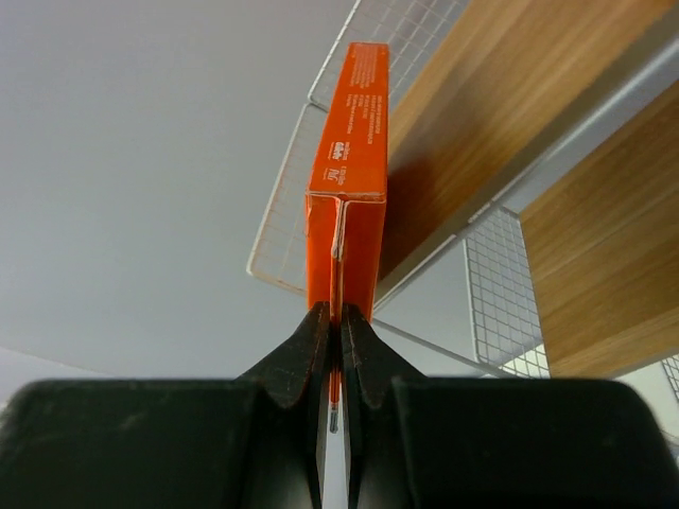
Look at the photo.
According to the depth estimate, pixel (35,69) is 37.7 centimetres from the camera.
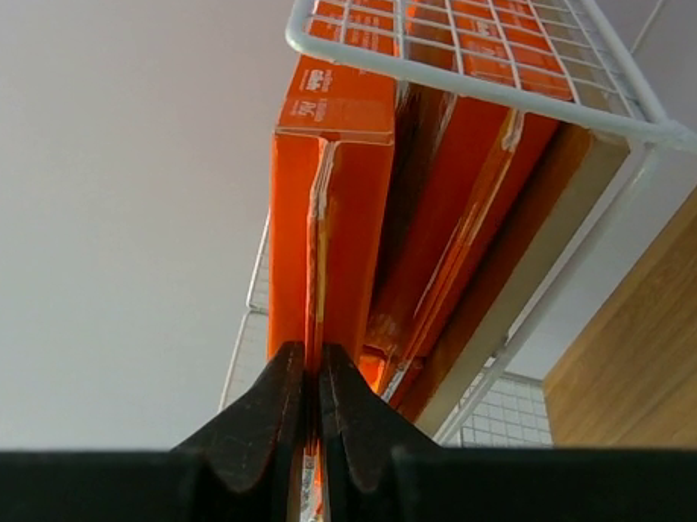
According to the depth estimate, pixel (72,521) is 3.0 centimetres from the camera.
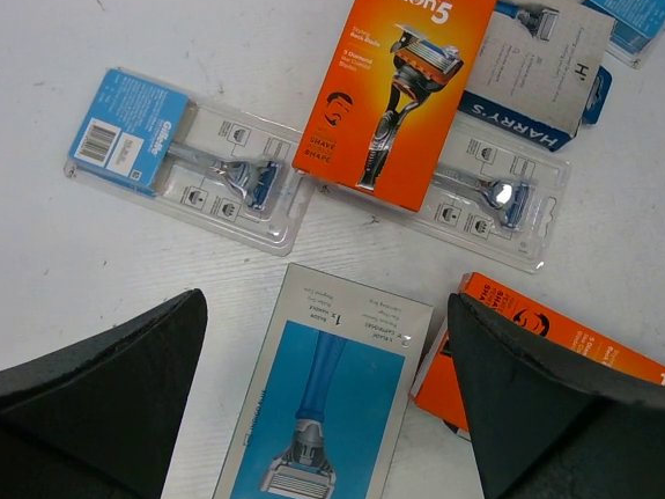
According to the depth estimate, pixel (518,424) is 9.0 centimetres from the camera.
